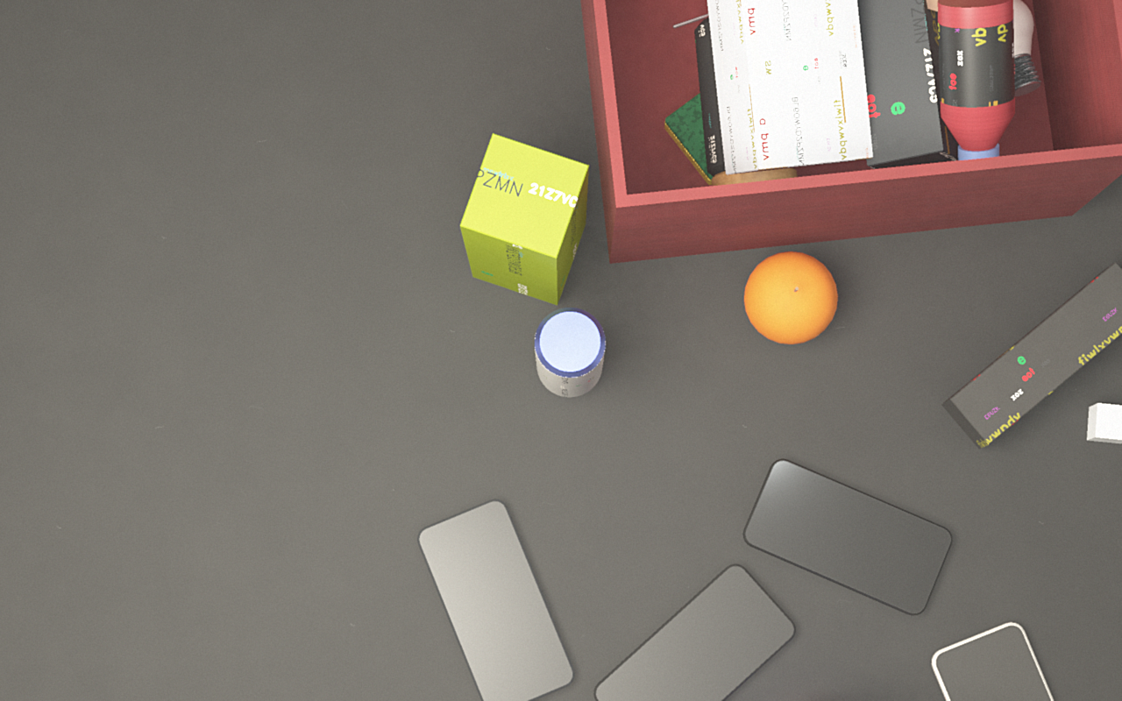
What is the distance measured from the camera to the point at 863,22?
156.1 cm

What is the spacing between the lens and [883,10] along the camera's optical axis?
155.5cm

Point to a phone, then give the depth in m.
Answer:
[495,605], 1.635 m

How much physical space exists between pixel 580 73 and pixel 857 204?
0.286 meters

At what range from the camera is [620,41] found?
170.4cm

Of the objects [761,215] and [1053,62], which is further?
[1053,62]

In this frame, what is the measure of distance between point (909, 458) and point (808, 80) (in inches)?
12.97

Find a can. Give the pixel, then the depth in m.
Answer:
[570, 351], 1.536 m

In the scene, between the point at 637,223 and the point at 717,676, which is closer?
the point at 637,223

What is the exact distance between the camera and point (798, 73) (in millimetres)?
1527

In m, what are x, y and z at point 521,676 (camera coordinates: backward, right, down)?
(-1.627, -0.031, 0.257)

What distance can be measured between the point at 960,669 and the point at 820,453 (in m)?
0.201

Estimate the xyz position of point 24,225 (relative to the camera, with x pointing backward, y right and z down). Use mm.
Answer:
(-1687, -439, -102)

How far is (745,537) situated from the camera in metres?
1.643

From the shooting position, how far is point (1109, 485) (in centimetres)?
165.6

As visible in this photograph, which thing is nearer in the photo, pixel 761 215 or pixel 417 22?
pixel 761 215

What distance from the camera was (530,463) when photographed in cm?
165.9

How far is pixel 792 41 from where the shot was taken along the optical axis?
1525 mm

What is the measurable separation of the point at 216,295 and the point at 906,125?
0.569 metres
